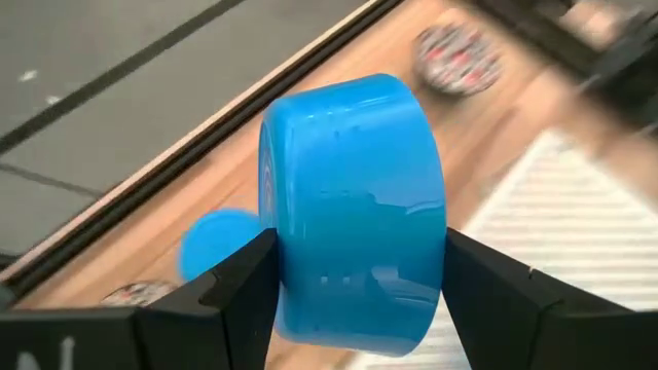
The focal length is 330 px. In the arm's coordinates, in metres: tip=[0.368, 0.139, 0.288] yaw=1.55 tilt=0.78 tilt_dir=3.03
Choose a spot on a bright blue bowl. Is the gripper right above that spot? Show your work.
Bright blue bowl: pixel (355, 207)
Going straight down, the gripper lands at: (362, 246)
Error right in the image ≈ -0.004 m
Error up in the image ≈ 0.006 m
Image right, in the arm's axes = (cos(yaw), sin(yaw)) = (cos(1.55), sin(1.55)) = (0.021, 1.000)
Image up, in the arm's axes = (-sin(yaw), cos(yaw)) = (-1.000, 0.021)
Move = error right * image right + error up * image up = -0.004 * (0.021, 1.000) + 0.006 * (-1.000, 0.021) = (-0.006, -0.004) m
Goal = tip + move = (0.368, 0.139) + (-0.006, -0.004) = (0.362, 0.135) m
Length of the move = sqrt((-0.006)^2 + (-0.004)^2) = 0.007 m
Lined up (within 0.02 m)? 0.007 < 0.02, so yes
